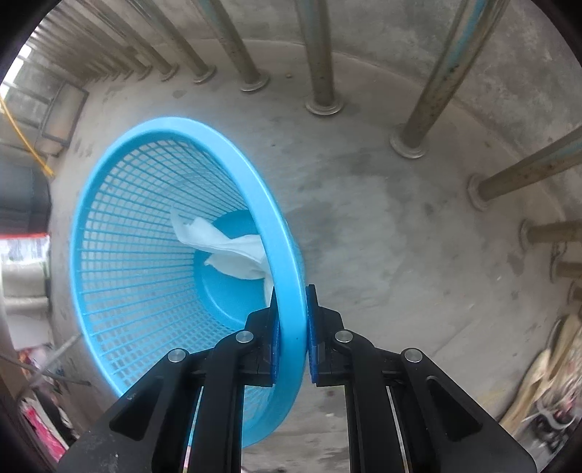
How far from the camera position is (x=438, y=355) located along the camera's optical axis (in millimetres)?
252

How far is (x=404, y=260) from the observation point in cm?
26.9

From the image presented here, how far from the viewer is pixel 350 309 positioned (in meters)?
0.279

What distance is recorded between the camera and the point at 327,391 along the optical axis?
0.282 meters

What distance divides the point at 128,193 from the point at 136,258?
74 millimetres

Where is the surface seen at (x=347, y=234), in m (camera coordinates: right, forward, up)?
(0.067, 0.284, 0.007)

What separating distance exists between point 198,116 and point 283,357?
0.422 meters

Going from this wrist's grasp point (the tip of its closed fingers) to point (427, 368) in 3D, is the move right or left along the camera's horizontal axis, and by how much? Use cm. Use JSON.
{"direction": "right", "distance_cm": 3.9}

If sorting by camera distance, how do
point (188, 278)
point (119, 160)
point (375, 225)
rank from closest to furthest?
point (119, 160) → point (188, 278) → point (375, 225)

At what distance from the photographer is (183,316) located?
21.7 centimetres

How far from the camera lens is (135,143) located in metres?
0.102

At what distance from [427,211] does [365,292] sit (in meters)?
0.139

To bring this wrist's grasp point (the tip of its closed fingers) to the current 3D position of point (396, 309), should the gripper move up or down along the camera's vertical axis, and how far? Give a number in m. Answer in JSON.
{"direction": "down", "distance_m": 0.056}

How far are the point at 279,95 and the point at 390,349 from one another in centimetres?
42.3

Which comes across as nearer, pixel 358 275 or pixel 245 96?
pixel 358 275

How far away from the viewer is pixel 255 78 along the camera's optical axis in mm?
302

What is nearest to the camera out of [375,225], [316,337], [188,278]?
[316,337]

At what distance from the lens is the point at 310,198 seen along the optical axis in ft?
0.967

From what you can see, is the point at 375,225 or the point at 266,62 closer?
the point at 375,225

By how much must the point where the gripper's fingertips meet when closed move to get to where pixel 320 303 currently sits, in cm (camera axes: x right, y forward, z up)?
(3.2, 15.7, -4.7)

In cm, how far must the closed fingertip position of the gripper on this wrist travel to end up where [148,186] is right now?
14.7

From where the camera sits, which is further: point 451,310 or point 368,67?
point 368,67

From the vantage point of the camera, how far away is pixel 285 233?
8.3 cm

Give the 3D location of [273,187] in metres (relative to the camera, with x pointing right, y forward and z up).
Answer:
(-0.031, 0.305, 0.073)

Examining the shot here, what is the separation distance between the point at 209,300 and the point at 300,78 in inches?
14.43

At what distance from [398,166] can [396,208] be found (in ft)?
0.196

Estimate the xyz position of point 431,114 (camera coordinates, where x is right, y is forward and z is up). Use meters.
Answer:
(0.152, 0.187, 0.141)
